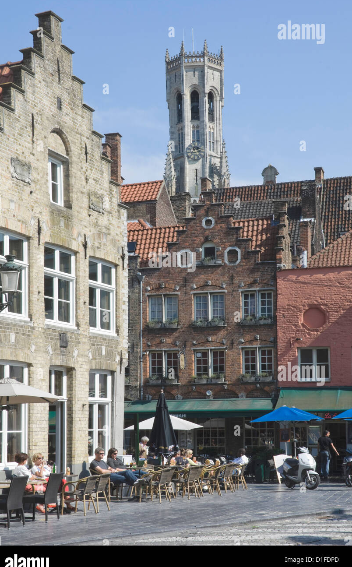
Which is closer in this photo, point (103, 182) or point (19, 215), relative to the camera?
point (19, 215)

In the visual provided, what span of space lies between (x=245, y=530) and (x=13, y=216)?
29.7 feet

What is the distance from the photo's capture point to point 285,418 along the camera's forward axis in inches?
1052

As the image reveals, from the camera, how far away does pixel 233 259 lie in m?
34.7

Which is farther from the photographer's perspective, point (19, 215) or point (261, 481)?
point (261, 481)

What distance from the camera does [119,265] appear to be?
905 inches

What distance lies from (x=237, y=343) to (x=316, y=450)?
214 inches

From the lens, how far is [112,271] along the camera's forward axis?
22.8 meters

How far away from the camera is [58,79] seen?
2058cm

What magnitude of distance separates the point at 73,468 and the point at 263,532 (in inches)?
346

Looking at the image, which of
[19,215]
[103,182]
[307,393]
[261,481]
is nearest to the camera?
[19,215]

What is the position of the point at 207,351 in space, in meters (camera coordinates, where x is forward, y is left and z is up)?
(34.49, -1.35, -2.95)

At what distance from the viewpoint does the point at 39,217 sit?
19.1 metres

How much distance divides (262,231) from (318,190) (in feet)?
52.4

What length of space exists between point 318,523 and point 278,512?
2.06m

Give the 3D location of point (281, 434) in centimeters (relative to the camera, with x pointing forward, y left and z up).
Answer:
(3239, -426, -613)

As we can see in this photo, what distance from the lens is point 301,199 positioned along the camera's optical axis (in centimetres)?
4665

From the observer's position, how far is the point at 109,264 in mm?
22676

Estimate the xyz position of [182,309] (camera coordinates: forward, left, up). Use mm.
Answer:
(34975, -297, -1149)

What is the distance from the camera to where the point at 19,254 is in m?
18.4
